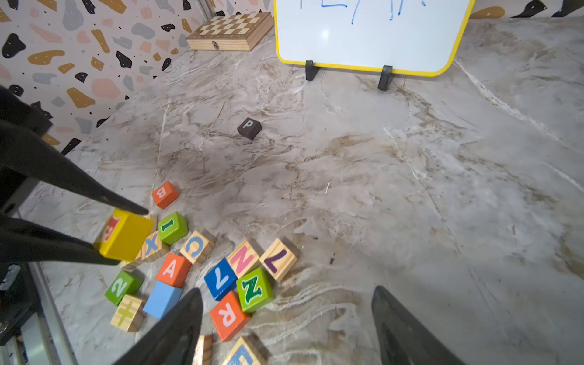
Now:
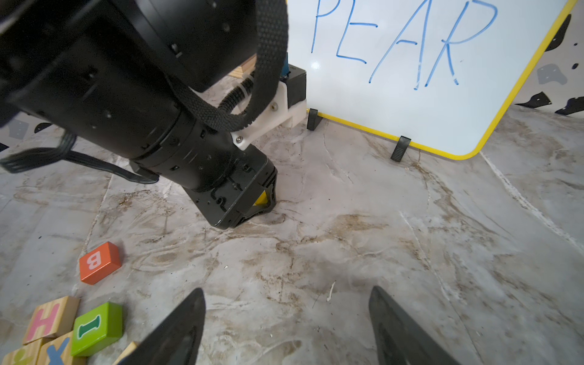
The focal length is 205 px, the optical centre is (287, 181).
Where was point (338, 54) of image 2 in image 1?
[322, 4]
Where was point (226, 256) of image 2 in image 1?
[250, 178]
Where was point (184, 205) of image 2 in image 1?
[215, 152]
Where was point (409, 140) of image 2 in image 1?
[390, 67]
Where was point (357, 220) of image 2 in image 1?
[348, 139]
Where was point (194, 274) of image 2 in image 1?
[229, 193]
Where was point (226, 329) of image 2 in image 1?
[254, 219]
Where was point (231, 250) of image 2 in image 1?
[253, 174]
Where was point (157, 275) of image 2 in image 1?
[204, 197]
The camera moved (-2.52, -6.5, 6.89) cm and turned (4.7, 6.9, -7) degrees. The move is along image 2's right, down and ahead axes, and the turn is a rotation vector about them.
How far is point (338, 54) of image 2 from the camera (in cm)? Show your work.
In image 1: (322, 4)
Lens distortion: small, but non-square pixels can throw off triangulation
Estimated depth ~ 28.6 cm
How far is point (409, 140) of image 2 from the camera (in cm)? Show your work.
In image 1: (390, 67)
Lens distortion: small, but non-square pixels can throw off triangulation
Estimated depth ~ 26.5 cm
